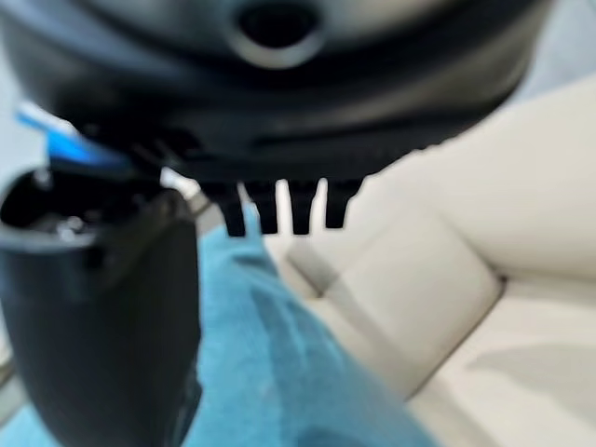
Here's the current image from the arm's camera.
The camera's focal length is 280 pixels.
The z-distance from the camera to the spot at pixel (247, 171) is 0.069 m.
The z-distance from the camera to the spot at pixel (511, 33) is 0.043 m.
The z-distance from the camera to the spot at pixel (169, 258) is 0.066 m.
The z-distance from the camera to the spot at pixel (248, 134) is 0.053 m.
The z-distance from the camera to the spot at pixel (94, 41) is 0.039 m.
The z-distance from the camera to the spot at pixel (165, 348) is 0.069 m.
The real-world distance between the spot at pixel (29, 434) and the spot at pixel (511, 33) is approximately 0.236 m.
